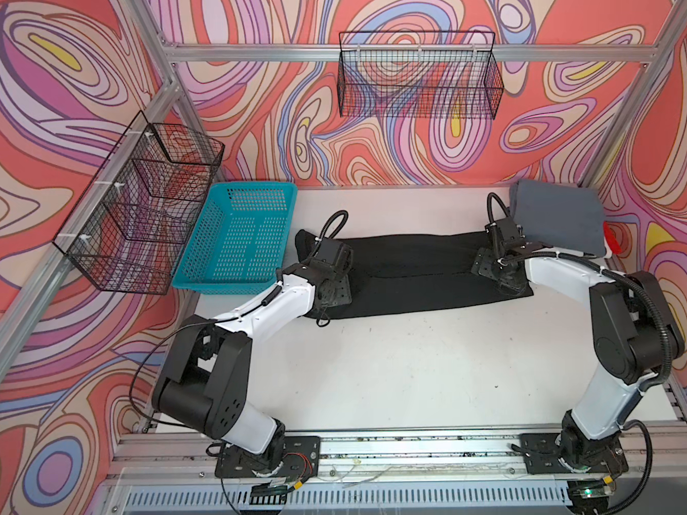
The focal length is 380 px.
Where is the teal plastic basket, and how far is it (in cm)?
(235, 237), 111.2 cm
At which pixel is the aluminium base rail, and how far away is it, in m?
(134, 457), 0.758 m
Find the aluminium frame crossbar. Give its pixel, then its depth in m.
(172, 52), 0.911 m
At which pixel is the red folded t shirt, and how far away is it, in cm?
(614, 244), 106.8 cm
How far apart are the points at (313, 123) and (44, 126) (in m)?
0.61
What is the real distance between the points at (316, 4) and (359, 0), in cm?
10.0
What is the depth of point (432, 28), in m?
0.93
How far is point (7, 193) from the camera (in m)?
0.56
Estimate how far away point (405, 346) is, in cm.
90.6
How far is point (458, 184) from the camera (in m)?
1.29
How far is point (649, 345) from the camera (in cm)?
49.3
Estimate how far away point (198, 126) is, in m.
1.07
